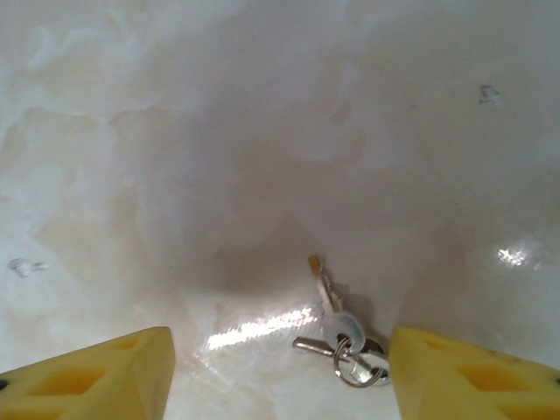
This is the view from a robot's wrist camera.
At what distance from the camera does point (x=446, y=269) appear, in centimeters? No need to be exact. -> Approximately 9 centimeters.
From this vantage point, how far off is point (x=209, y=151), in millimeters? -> Approximately 96 millimeters.
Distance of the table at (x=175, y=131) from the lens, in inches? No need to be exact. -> Approximately 4 inches.
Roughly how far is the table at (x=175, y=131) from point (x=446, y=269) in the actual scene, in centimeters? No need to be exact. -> Approximately 8 centimeters.
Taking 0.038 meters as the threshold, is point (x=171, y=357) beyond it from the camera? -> Yes.
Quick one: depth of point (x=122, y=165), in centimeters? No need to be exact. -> Approximately 10 centimeters.
